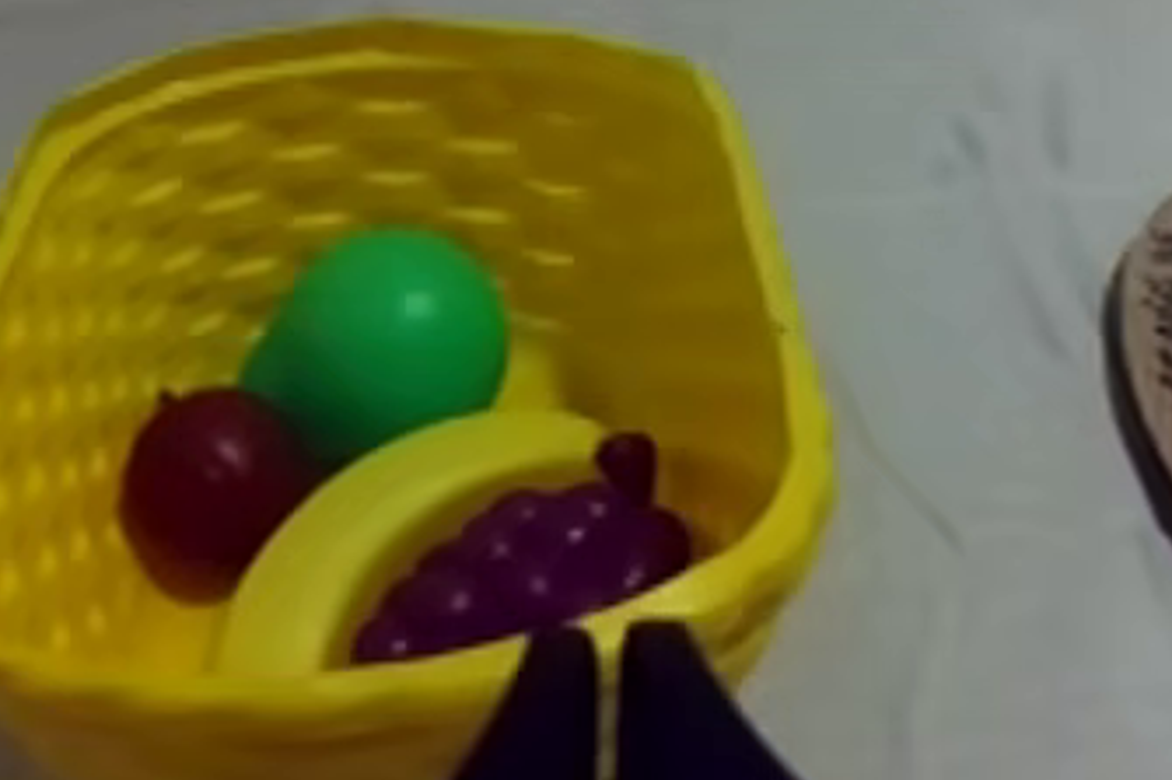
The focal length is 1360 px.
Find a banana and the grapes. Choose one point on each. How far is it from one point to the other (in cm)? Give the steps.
Banana: pixel (372, 547), depth ≈ 31.8 cm
Grapes: pixel (523, 571), depth ≈ 29.7 cm
Offset across the image ≈ 3.7 cm
Depth offset = 31.8 - 29.7 = 2.1 cm
Total distance = √(offset across the image² + depth offset²) = √(3.7² + 2.1²) = 4.3 cm
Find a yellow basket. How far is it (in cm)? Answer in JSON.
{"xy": [29, 400], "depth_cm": 30.9}
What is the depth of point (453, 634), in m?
0.289
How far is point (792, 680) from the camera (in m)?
0.335
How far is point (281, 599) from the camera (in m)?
0.307
